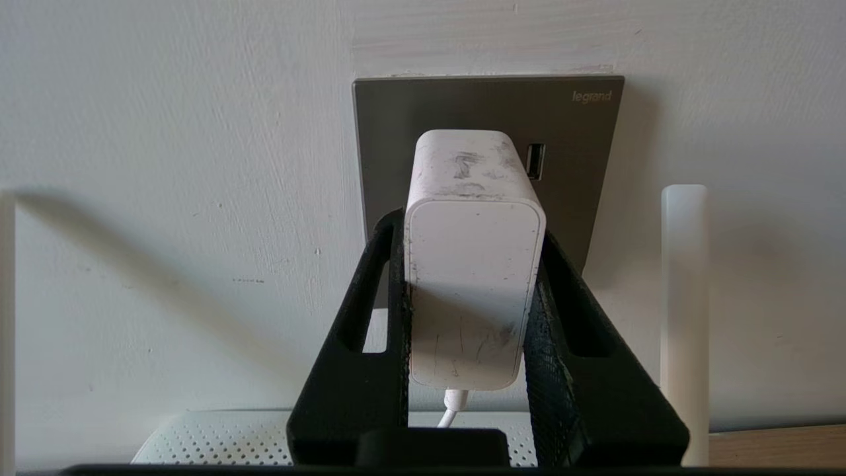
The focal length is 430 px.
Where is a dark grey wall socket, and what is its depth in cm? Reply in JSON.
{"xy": [553, 111], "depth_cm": 13.9}
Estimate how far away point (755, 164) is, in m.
0.16
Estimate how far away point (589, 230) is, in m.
0.16
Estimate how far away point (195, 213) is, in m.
0.16
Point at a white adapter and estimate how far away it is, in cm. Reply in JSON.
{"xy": [474, 212], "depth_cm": 8.8}
